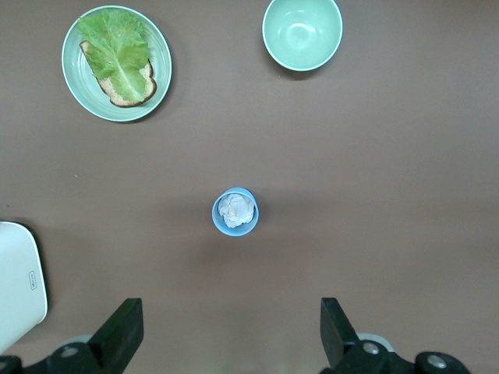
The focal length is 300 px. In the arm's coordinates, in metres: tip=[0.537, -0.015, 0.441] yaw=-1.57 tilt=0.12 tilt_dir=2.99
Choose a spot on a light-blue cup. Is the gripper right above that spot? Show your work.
Light-blue cup: pixel (242, 230)
Spot straight below the gripper: (250, 174)
Gap right in the picture ≈ -0.016 m
Gap up in the picture ≈ -0.090 m
Picture right, in the arm's axes = (cos(yaw), sin(yaw)) = (cos(-1.57), sin(-1.57)) = (0.001, -1.000)
Picture up, in the arm's axes = (-sin(yaw), cos(yaw)) = (1.000, 0.001)
Move = gap right * picture right + gap up * picture up = -0.016 * (0.001, -1.000) + (-0.090) * (1.000, 0.001) = (-0.090, 0.016) m
New position = tip + move = (0.537, -0.015) + (-0.090, 0.016) = (0.447, 0.001) m
Length of the move = sqrt((-0.090)^2 + 0.016^2) = 0.091 m
Lined up (within 0.02 m)? 0.091 >= 0.02, so no
